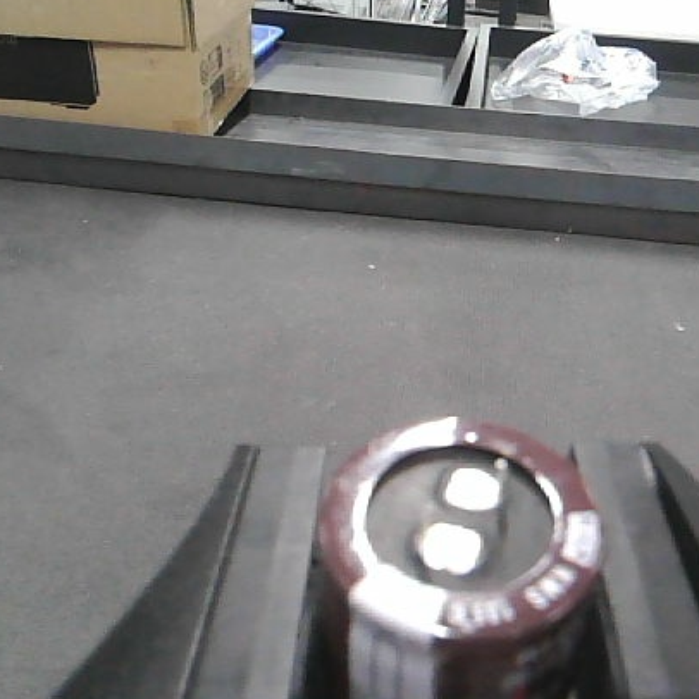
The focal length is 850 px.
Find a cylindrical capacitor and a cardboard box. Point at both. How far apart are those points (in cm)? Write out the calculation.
Cylindrical capacitor: at (460, 527), depth ≈ 8.8 cm
Cardboard box: at (78, 6), depth ≈ 89.5 cm
Gap in the image plane ≈ 49.0 cm
Depth gap = 89.5 − 8.8 = 80.7 cm
Straight-line distance = √(gap in the image plane² + depth gap²) = √(49.0² + 80.7²) = 94.4 cm
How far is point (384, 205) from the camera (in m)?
0.95
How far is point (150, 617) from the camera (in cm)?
8.2
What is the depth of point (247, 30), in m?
1.15
